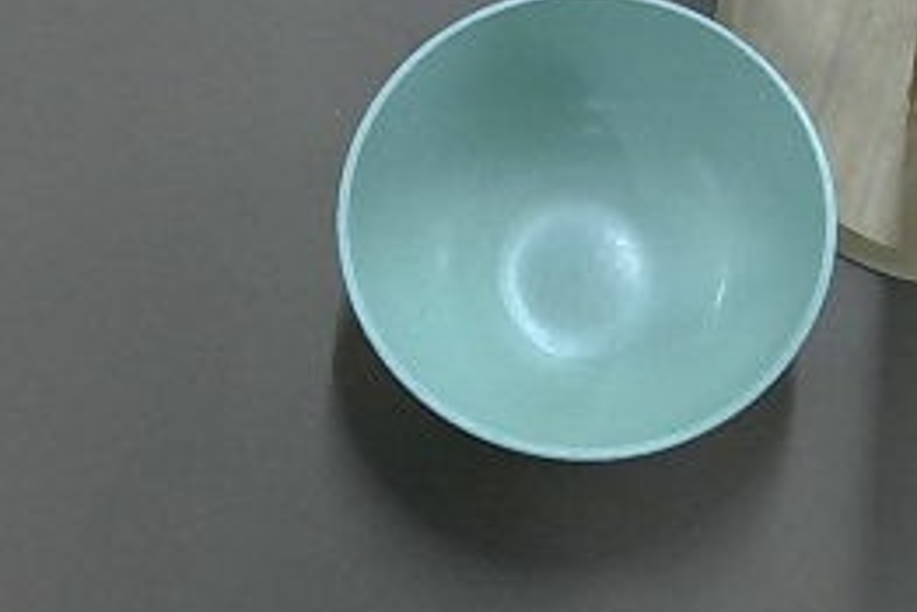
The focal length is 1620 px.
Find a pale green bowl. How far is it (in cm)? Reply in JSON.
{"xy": [586, 183], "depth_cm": 48.6}
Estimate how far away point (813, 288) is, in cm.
43.2
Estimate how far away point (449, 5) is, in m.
0.52
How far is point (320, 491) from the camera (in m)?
0.47
